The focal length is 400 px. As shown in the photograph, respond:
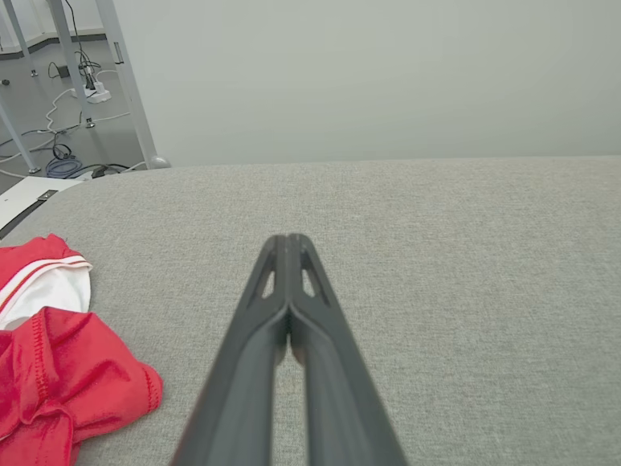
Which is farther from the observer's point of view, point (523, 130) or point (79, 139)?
point (79, 139)

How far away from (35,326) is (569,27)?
708mm

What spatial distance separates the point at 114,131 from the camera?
4.655 feet

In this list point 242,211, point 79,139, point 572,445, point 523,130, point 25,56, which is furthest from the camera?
point 25,56

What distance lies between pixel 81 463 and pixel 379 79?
23.31 inches

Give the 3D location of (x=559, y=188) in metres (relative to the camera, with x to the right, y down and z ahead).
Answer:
(0.235, -0.043, 0.391)

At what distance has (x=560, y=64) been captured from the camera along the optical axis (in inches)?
23.20

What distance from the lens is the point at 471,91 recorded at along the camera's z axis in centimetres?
61.9

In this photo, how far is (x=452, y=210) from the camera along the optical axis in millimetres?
363

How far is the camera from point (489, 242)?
0.327m

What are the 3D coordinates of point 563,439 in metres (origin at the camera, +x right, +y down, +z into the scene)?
(0.131, 0.107, 0.215)

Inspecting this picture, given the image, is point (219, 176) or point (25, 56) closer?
point (219, 176)

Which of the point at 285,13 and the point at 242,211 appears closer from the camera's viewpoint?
the point at 242,211

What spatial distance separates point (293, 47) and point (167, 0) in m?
0.198

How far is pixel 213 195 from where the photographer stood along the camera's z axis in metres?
0.404

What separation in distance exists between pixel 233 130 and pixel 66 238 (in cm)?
38.3

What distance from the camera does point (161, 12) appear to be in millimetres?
558

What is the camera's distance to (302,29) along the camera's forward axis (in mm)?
566

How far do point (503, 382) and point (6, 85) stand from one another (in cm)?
257.0

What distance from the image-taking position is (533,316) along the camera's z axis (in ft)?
0.884

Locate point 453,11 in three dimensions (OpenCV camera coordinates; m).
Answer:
(0.197, -0.306, 0.548)

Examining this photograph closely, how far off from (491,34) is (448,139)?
166 mm

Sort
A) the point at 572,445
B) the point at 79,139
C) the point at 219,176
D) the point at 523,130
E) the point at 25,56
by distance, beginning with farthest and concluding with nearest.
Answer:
1. the point at 25,56
2. the point at 79,139
3. the point at 523,130
4. the point at 219,176
5. the point at 572,445
